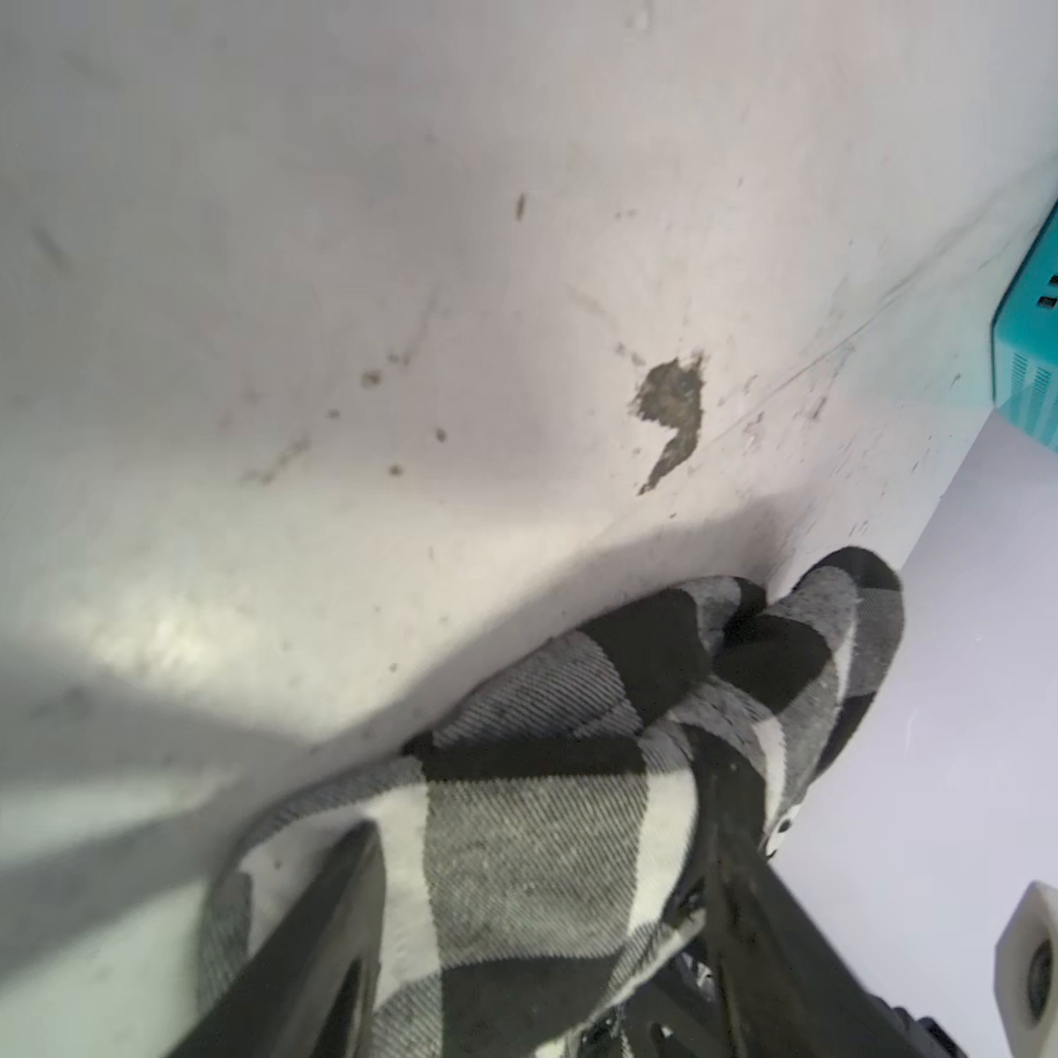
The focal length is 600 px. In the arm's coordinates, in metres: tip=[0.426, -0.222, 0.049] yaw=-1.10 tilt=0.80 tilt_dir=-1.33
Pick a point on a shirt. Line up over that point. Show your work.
Shirt: pixel (544, 825)
Going straight down, the gripper lands at: (493, 803)
Offset right in the image ≈ 0.006 m
Offset up in the image ≈ -0.008 m
Image right, in the arm's axes = (cos(yaw), sin(yaw)) = (cos(-1.10), sin(-1.10)) = (0.454, -0.891)
Image up, in the arm's axes = (-sin(yaw), cos(yaw)) = (0.891, 0.454)
Move = offset right * image right + offset up * image up = 0.006 * (0.454, -0.891) + (-0.008) * (0.891, 0.454) = (-0.004, -0.009) m
Goal = tip + move = (0.426, -0.222) + (-0.004, -0.009) = (0.422, -0.231) m
Distance to move = sqrt((-0.004)^2 + (-0.009)^2) = 0.010 m
Lined up to begin with (within 0.02 m)? 0.010 < 0.02, so yes
